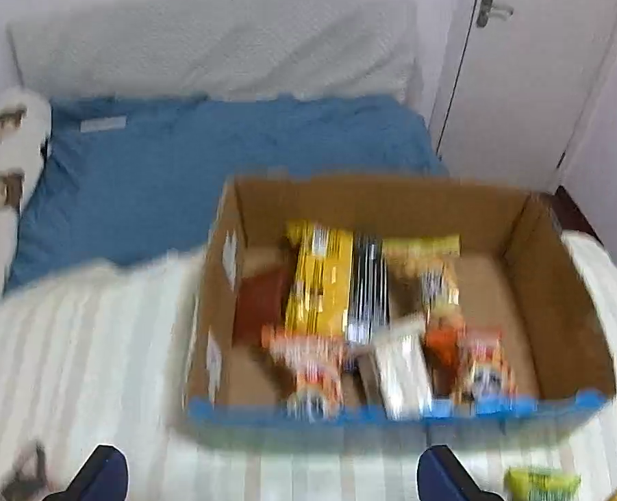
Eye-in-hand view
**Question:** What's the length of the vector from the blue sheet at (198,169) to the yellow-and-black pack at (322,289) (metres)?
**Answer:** Approximately 0.860 m.

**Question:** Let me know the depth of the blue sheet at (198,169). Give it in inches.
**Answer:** Around 45.2 in.

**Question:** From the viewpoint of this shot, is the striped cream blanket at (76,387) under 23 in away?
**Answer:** Yes.

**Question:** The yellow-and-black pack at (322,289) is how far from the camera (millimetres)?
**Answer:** Depth: 398 mm.

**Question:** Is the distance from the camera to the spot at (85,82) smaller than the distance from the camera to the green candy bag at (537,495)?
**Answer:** No.

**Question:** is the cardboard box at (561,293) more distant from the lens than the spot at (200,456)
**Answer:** Yes.

